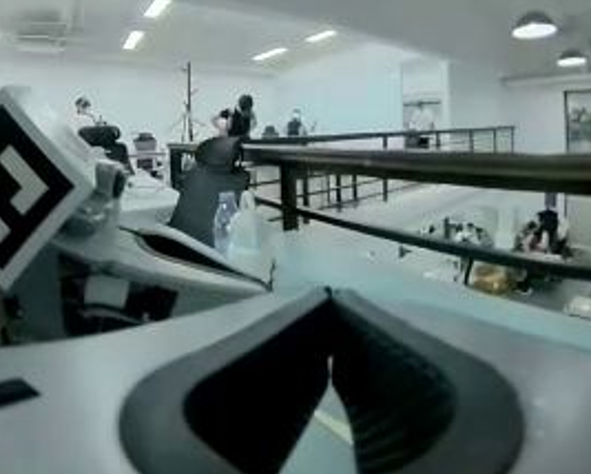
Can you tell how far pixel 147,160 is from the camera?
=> 587.7 cm or so.
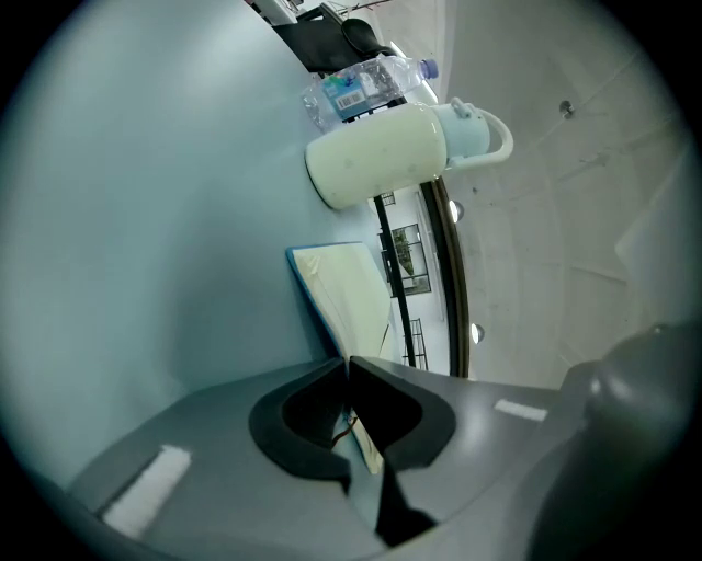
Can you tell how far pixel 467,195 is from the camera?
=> 421.2 cm or so.
